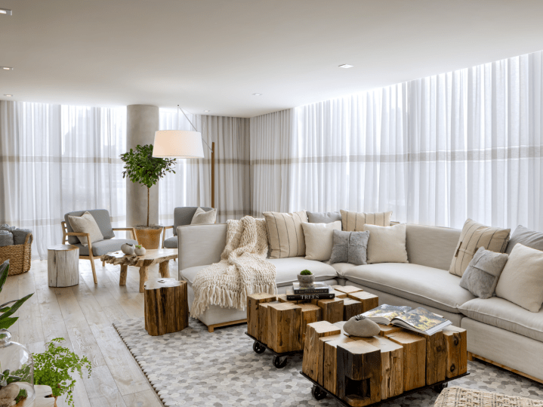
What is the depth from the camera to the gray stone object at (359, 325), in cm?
251.8
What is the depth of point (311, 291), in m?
3.305
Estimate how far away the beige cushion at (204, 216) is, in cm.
612.9
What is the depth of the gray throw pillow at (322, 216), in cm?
497.3
